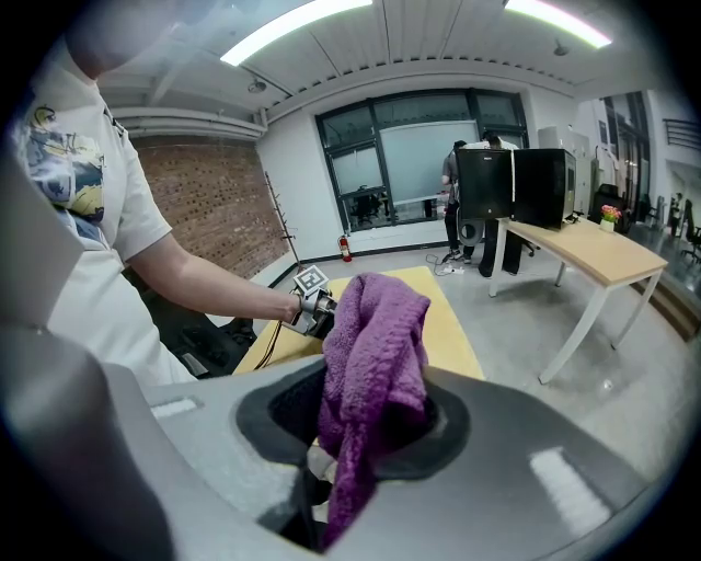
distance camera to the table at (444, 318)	0.392 metres.
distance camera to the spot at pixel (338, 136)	2.156 metres.
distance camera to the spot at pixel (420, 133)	1.935 metres.
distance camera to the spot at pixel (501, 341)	0.880 metres.
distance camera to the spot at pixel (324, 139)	2.178 metres.
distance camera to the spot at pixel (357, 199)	2.584 metres.
